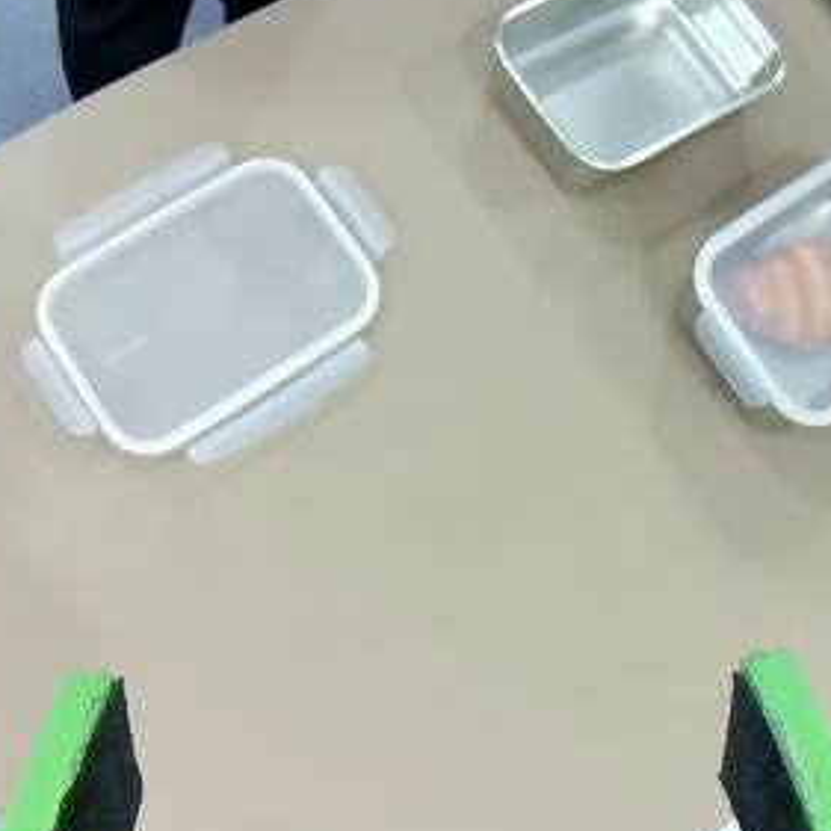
Judging by eye, the lid at (211,303) is 0.622 m from the camera.
Judging from the image, the lid at (211,303) is about 0.188 m long.
